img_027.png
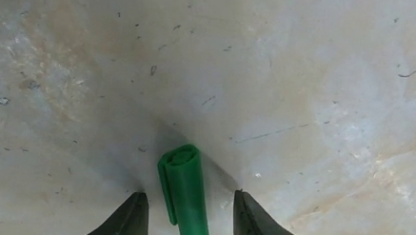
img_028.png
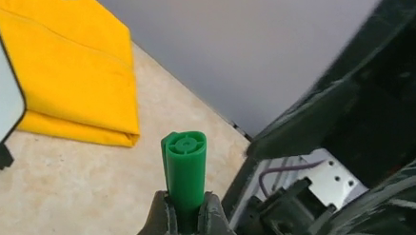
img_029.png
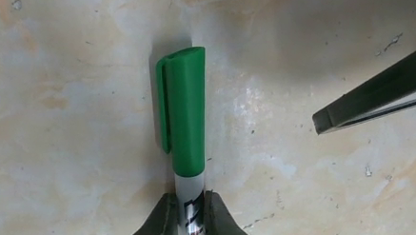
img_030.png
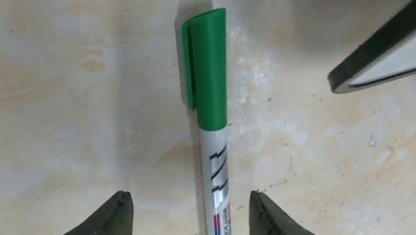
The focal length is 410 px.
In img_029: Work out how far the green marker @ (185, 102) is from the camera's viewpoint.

127 millimetres, roughly.

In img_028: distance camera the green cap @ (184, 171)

Roughly 114 millimetres.

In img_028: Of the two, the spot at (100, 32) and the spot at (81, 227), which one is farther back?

The spot at (100, 32), it's more distant.

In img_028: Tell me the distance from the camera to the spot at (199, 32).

849 millimetres.

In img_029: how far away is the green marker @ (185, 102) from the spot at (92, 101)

Looks like 29 millimetres.

